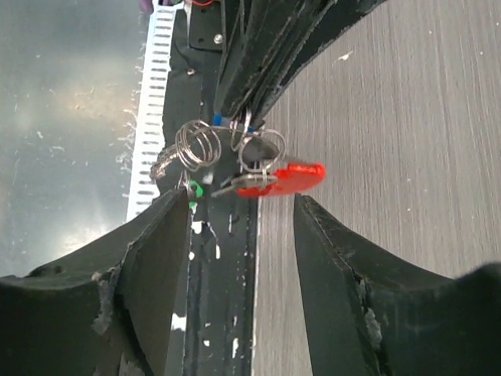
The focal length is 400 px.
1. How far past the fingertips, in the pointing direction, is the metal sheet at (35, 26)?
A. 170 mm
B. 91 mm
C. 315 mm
C. 315 mm
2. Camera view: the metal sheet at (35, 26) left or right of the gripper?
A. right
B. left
B. left
